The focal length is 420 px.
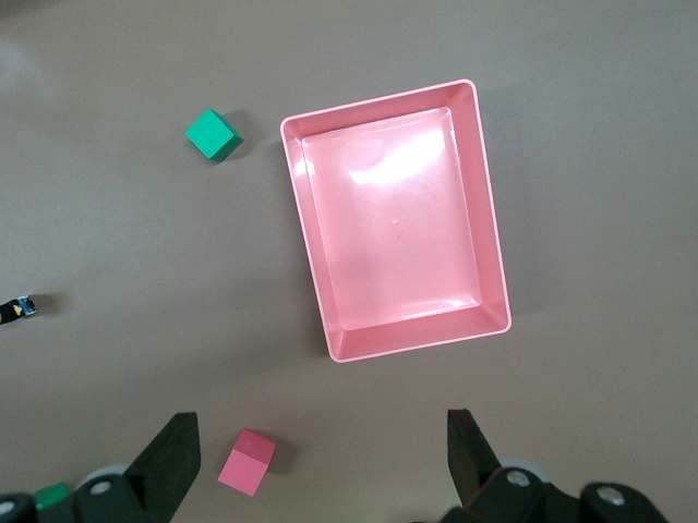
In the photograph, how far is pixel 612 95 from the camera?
0.59 meters

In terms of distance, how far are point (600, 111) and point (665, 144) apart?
0.11 m

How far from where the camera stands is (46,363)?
0.68 m

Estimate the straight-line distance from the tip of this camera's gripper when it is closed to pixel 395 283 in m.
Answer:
0.48

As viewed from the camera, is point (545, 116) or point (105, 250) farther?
point (105, 250)

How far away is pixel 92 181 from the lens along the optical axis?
0.63m

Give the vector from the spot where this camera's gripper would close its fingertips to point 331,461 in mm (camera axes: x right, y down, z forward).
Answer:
(-23, 269, 532)

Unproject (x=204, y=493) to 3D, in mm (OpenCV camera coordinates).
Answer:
(-251, 393, 714)

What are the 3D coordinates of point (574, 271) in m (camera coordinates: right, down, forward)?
(0.334, 0.013, 0.629)

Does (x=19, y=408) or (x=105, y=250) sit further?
(x=19, y=408)

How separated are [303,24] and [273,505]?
76.0 centimetres

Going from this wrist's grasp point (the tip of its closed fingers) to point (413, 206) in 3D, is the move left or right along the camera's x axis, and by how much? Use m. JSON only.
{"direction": "right", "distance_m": 0.102}

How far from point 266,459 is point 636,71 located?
77.8 centimetres

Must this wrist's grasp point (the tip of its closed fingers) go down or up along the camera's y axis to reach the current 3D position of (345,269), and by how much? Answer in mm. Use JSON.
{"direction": "up", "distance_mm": 50}

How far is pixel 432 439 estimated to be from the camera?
683 millimetres

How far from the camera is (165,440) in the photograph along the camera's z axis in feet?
0.41

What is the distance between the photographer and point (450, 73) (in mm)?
589

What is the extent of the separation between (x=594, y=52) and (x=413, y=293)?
0.42 meters

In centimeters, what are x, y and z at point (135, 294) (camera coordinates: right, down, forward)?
(-33.8, 4.9, 65.8)

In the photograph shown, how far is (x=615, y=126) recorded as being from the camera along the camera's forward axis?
59.3 cm

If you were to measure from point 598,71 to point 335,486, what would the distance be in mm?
751

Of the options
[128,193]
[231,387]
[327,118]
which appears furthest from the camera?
[231,387]

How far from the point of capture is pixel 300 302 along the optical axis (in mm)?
651

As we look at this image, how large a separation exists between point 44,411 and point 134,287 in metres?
0.28

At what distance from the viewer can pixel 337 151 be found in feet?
2.00

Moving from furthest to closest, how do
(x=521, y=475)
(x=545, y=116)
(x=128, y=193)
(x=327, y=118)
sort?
1. (x=128, y=193)
2. (x=545, y=116)
3. (x=327, y=118)
4. (x=521, y=475)
